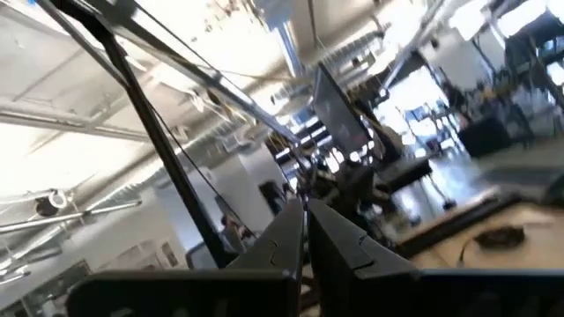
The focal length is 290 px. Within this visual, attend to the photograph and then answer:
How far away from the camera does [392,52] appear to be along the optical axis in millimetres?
4619

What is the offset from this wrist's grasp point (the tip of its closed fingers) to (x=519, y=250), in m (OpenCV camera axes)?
(0.406, 0.139, 0.378)

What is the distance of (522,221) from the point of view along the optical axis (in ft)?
1.86

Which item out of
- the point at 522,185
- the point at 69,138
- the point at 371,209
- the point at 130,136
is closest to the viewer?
the point at 371,209

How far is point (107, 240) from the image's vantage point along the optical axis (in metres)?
4.50

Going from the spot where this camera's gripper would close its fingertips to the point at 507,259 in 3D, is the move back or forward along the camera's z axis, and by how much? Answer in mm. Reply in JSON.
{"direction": "forward", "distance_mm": 374}

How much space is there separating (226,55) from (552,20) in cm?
395.0

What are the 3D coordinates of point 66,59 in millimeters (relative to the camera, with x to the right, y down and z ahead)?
(-1763, -833, 2327)

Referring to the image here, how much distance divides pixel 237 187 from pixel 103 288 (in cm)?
488.5

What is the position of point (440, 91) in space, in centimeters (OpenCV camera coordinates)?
(252.0, -107.9, 442.3)

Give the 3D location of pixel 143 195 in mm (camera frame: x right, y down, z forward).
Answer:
(-2241, 578, 4653)

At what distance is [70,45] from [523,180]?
4308mm

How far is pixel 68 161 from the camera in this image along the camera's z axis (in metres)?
3.54

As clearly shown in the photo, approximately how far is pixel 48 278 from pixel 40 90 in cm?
329.3

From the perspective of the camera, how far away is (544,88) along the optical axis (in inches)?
141.58

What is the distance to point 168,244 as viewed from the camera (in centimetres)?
455.9

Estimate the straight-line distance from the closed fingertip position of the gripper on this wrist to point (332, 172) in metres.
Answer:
0.53

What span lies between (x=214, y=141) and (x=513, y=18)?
466.6 cm

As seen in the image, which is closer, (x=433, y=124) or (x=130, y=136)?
(x=130, y=136)

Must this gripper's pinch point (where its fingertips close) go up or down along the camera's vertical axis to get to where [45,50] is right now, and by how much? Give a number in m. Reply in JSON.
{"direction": "up", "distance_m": 0.859}

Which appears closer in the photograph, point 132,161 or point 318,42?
point 318,42

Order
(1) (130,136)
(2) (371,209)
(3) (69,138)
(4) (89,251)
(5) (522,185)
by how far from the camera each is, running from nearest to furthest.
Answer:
1. (2) (371,209)
2. (5) (522,185)
3. (3) (69,138)
4. (1) (130,136)
5. (4) (89,251)

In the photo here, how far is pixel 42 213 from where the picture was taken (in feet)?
12.85

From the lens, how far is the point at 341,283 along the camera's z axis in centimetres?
7.0

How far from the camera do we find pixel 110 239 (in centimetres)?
450.9

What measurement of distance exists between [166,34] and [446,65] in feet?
13.97

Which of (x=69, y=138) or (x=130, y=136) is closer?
(x=69, y=138)
